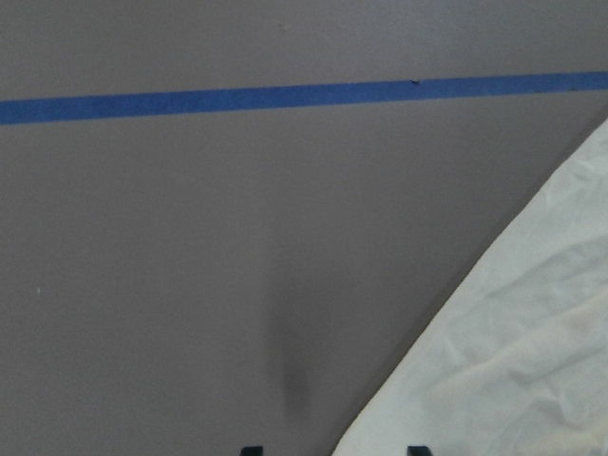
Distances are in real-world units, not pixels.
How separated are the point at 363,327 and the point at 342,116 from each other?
93 mm

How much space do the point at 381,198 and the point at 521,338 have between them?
0.090 m

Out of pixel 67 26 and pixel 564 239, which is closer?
pixel 67 26

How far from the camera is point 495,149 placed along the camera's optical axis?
0.212 meters

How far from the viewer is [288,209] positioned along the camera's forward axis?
189mm

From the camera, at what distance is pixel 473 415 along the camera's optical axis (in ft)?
0.626

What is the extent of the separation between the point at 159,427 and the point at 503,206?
0.178 meters

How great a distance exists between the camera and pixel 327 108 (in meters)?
0.197

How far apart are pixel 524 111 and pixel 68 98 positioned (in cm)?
20.7

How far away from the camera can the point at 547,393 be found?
0.199 metres

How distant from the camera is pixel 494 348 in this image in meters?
0.197

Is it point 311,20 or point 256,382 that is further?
point 311,20

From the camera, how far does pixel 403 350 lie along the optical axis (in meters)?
0.192

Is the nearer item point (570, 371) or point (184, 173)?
point (184, 173)

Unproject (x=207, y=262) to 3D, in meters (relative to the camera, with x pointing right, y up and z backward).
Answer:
(-0.039, -0.013, -0.179)

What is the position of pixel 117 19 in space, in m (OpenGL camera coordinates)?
(-0.078, 0.088, -0.183)

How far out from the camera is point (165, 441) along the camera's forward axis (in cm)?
16.8

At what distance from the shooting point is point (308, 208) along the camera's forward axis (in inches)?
7.49

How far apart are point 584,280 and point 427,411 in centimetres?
10.0

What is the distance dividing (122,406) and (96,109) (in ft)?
0.382

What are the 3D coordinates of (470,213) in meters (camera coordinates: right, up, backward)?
(0.077, 0.008, -0.206)
